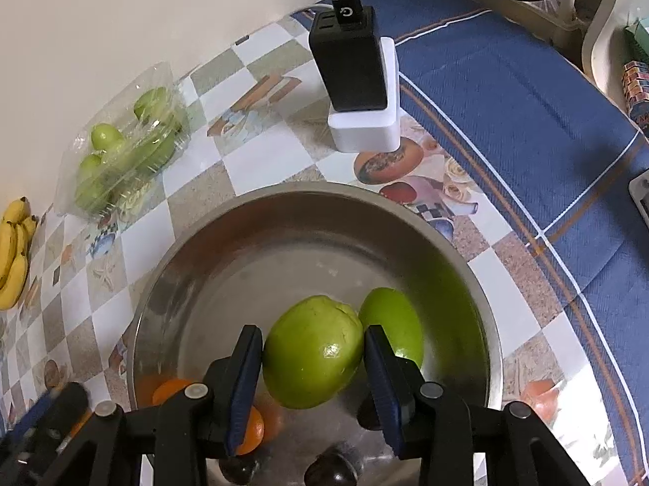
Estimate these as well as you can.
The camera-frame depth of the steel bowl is twenty-one centimetres.
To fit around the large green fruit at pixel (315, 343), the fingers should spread four centimetres.
